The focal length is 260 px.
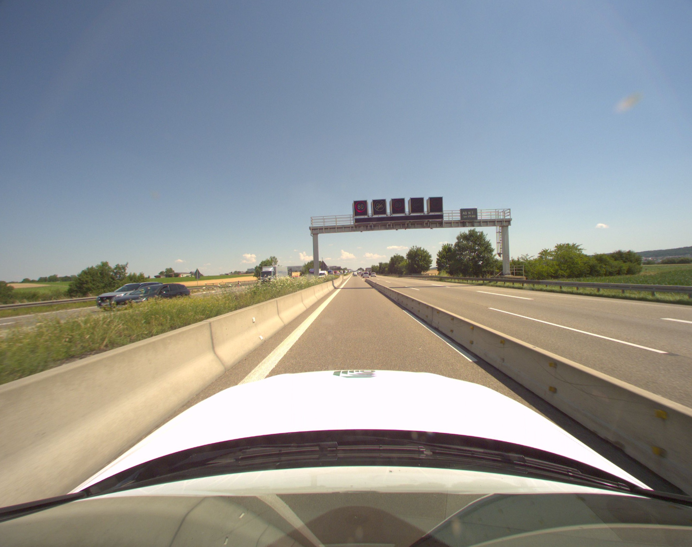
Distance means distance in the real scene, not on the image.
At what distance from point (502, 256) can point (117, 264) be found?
6208 cm

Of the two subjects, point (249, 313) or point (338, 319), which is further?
point (338, 319)

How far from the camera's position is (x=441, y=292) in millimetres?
18986

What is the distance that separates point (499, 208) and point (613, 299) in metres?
15.7

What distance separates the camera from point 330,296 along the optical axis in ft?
57.3

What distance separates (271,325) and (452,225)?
2442cm

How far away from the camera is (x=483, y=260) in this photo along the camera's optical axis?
5433cm

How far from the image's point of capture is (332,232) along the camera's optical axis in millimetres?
26983

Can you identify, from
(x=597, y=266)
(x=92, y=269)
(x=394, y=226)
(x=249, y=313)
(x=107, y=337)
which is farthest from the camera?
(x=597, y=266)

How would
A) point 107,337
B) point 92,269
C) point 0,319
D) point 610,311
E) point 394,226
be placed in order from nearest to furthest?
point 107,337 → point 610,311 → point 0,319 → point 394,226 → point 92,269

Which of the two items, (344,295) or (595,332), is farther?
(344,295)

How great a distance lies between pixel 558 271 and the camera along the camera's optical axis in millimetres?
58824

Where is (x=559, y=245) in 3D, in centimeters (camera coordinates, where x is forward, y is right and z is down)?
(6338, 5106, -639)

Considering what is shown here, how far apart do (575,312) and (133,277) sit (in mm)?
59867

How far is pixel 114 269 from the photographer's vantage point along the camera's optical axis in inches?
1838

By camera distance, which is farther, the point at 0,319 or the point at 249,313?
the point at 0,319

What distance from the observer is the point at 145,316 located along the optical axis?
5.10m

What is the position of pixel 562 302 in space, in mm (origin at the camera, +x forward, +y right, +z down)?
(12014, 9808, 1413)

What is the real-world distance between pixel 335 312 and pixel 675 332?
924cm

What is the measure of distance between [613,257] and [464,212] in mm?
76723

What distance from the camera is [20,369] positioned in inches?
93.7

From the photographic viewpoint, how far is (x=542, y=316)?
858 cm

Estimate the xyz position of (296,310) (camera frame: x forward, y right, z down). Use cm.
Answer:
(950, -198, 140)
